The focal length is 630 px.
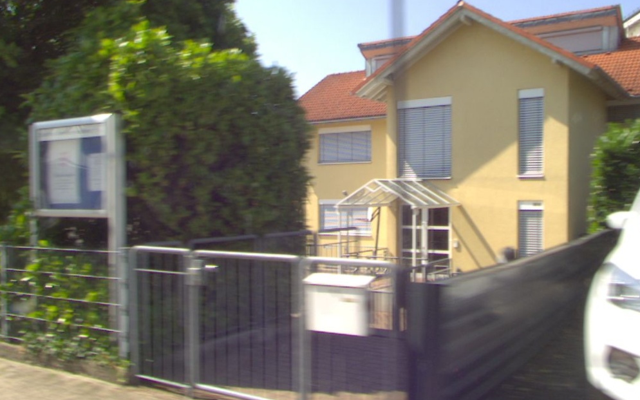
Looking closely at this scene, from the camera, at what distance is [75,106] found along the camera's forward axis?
219 inches

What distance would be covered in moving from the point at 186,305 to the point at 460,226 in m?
15.2

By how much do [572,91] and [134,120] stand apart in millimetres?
16074

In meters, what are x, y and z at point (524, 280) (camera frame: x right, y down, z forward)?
(1.57, 0.59, 4.79)

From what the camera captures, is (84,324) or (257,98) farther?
(257,98)

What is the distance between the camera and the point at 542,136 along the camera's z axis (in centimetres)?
1836

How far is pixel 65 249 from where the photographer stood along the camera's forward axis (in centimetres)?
544

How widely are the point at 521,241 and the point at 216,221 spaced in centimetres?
1463

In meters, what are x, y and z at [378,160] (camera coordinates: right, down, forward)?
(2.64, -1.73, 28.33)

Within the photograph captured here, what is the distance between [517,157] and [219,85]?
14.5 meters

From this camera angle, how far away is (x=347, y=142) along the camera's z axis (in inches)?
1159

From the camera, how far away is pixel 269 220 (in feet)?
21.0

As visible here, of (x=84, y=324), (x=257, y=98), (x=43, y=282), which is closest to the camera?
(x=84, y=324)

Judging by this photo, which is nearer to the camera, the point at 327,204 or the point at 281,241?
the point at 281,241

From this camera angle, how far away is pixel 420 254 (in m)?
20.5

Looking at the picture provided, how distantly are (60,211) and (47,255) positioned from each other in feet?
1.63

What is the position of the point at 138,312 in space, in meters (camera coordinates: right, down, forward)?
(-1.41, 0.84, 4.96)

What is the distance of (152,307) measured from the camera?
5300mm

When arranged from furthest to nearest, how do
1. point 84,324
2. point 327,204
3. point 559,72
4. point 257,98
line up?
1. point 327,204
2. point 559,72
3. point 257,98
4. point 84,324

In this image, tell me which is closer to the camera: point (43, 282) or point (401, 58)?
point (401, 58)

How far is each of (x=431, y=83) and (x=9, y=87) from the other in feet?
47.3

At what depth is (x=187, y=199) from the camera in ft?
18.6

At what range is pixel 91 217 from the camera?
17.3ft
